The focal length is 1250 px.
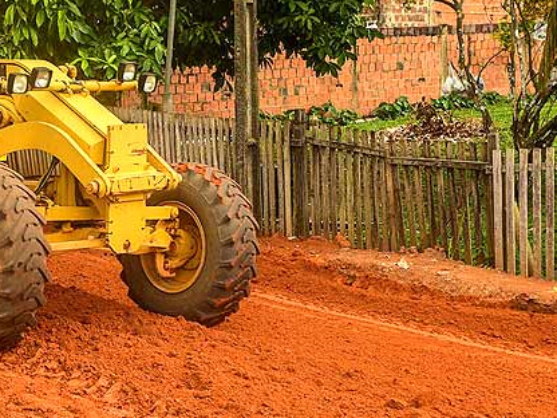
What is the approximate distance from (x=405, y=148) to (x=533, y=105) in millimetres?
3025

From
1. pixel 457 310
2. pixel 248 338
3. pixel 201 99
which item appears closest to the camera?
pixel 248 338

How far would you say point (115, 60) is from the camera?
44.1 feet

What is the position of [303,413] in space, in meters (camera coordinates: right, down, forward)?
(0.12, 1.04, 6.37)

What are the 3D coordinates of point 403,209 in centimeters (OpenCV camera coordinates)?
(107, 0, 1084)

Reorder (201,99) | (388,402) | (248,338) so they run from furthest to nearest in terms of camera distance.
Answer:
(201,99)
(248,338)
(388,402)

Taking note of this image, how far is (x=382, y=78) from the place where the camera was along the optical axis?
79.9ft

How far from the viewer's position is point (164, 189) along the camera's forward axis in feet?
25.6

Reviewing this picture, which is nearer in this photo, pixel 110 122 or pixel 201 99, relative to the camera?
pixel 110 122

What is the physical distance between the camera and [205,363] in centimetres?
707

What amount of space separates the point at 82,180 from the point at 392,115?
55.9ft

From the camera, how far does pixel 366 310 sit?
925 centimetres

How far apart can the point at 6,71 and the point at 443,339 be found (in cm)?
338

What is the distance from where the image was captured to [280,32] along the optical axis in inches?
605

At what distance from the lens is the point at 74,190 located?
25.9ft

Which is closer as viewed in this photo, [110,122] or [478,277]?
[110,122]

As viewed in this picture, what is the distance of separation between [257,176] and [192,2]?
12.4ft

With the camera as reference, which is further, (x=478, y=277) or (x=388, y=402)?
(x=478, y=277)

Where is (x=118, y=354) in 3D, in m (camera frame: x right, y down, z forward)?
(-0.92, 0.84, 7.14)

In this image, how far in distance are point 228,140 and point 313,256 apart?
1.85 metres

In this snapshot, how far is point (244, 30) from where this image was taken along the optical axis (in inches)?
460

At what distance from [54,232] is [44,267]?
90 cm

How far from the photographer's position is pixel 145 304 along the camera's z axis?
8.11 meters
